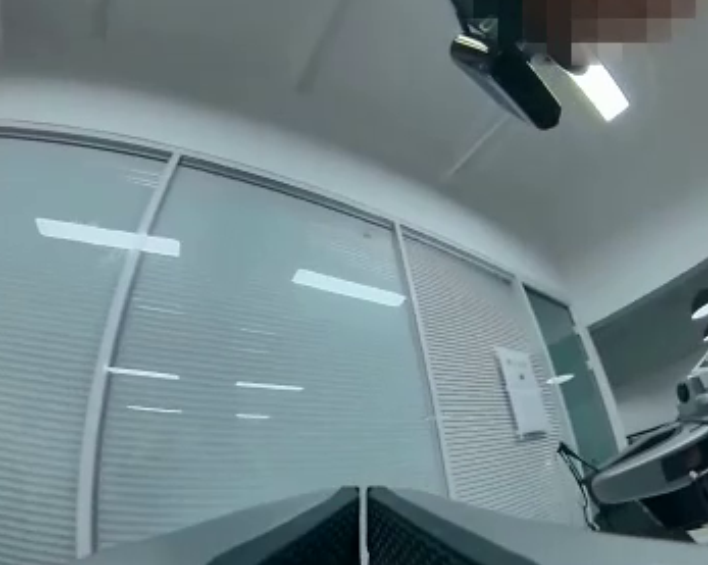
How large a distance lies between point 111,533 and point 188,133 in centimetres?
151.2

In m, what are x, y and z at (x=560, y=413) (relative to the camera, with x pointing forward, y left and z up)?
(1.485, -1.220, -0.724)

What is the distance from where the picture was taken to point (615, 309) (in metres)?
2.189

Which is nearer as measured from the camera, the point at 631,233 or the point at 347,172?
the point at 347,172

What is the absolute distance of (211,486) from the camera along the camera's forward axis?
61.7cm

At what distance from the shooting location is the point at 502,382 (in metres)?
1.365

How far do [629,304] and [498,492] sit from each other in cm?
220.4

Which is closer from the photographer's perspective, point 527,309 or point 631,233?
point 527,309

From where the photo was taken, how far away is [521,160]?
96.25 inches

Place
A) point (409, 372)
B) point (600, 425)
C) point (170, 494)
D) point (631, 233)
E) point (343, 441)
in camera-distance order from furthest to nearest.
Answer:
point (631, 233)
point (600, 425)
point (409, 372)
point (343, 441)
point (170, 494)

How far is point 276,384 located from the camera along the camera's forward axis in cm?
85.9

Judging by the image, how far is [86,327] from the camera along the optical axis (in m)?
0.681

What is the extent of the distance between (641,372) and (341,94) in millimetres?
5058

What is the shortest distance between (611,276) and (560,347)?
1030 mm

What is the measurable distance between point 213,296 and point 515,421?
4.560ft

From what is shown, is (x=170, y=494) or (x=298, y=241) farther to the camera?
(x=298, y=241)

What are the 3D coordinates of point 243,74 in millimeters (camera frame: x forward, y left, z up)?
(1870, 716, 1400)

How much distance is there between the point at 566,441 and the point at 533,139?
2.316 metres

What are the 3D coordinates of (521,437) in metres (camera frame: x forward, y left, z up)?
(1.215, -0.798, -0.707)

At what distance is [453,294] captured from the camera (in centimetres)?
155.4

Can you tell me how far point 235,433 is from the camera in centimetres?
72.4

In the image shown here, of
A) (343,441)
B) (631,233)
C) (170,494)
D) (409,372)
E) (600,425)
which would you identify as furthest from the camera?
(631,233)

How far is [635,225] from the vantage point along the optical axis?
7.242 ft
